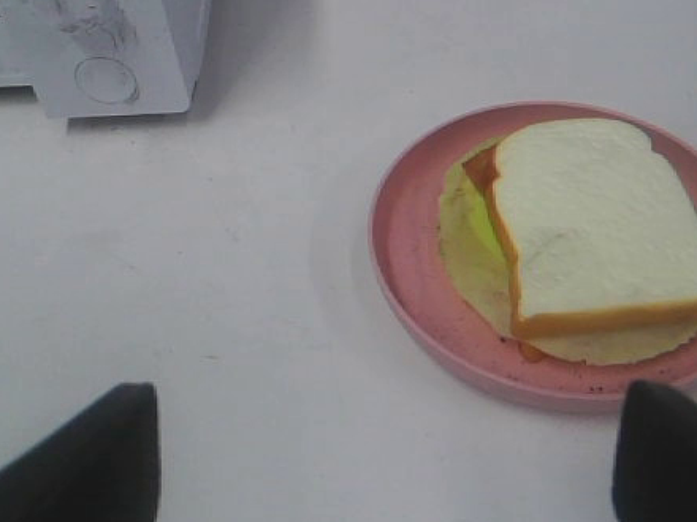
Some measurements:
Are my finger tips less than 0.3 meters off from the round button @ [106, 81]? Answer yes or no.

no

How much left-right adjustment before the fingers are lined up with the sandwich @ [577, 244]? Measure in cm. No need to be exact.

right: 10 centimeters

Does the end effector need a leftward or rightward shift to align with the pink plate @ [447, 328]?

right

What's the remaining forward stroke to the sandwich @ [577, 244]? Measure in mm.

269 millimeters

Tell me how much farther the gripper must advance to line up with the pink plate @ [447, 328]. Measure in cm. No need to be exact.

28 centimeters

